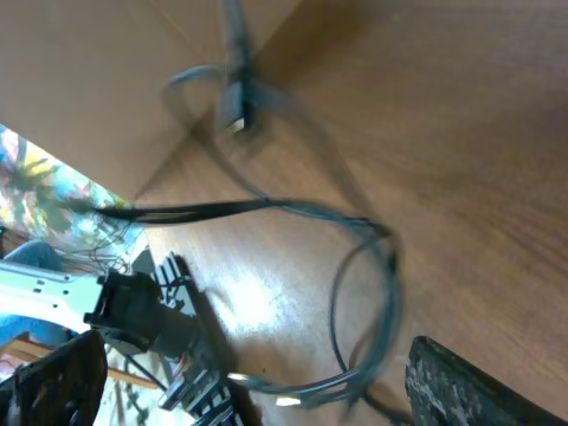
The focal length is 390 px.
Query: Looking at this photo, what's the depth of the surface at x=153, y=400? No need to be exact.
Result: Somewhere near 171cm.
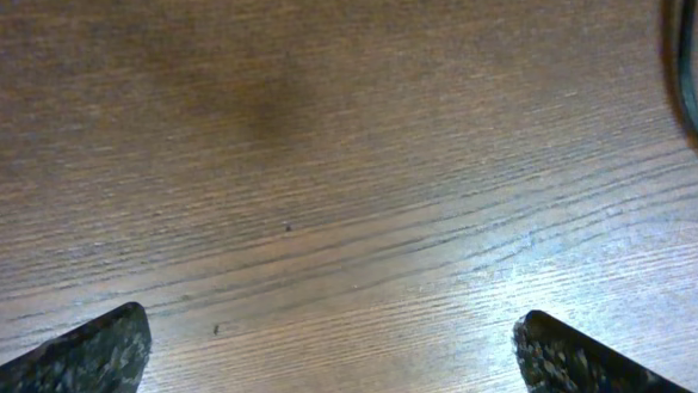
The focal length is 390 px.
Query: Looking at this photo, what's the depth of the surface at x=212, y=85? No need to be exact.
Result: Somewhere near 13cm.
